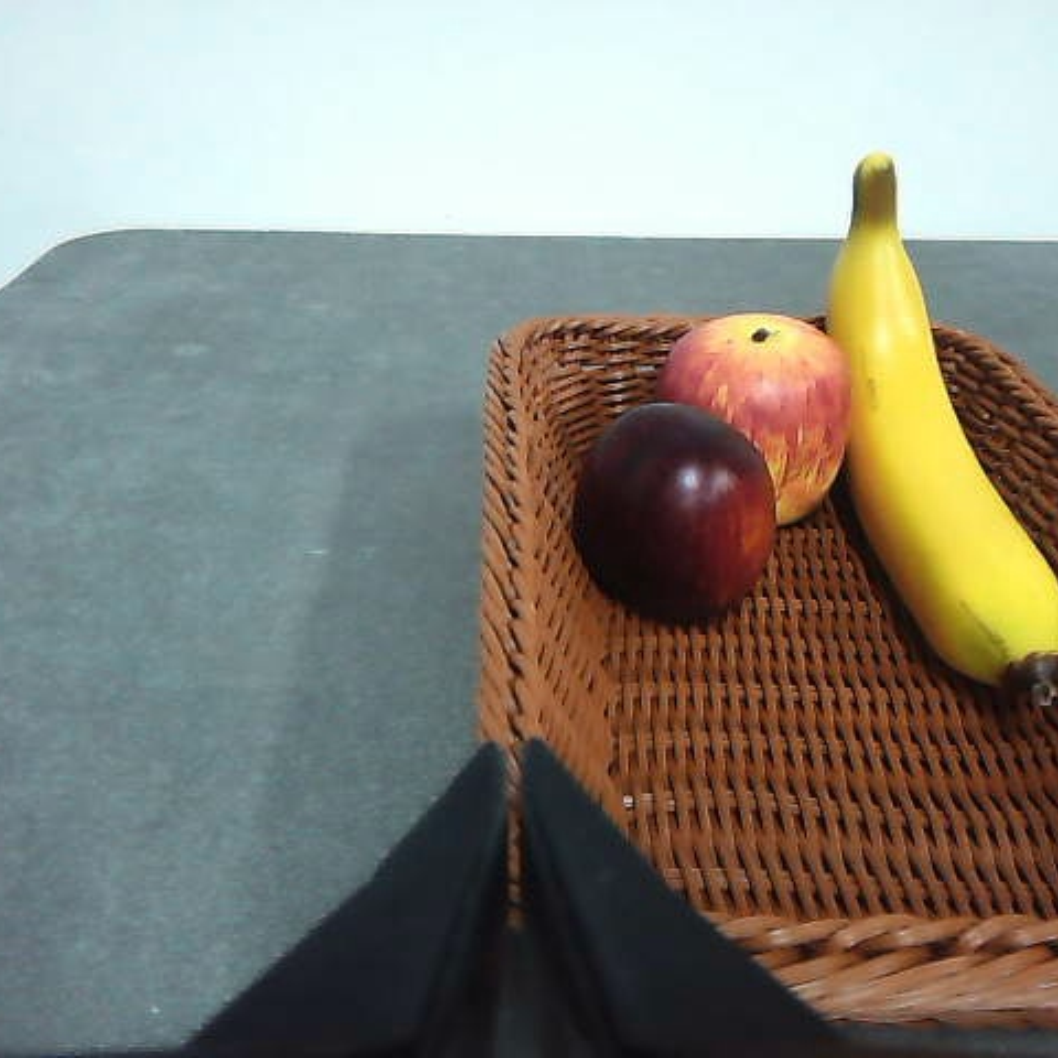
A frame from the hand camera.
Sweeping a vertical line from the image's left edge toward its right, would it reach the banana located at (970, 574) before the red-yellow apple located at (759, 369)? no
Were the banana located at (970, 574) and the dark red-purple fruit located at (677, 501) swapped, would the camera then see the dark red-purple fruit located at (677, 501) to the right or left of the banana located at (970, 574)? right
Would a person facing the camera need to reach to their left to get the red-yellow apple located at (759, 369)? yes
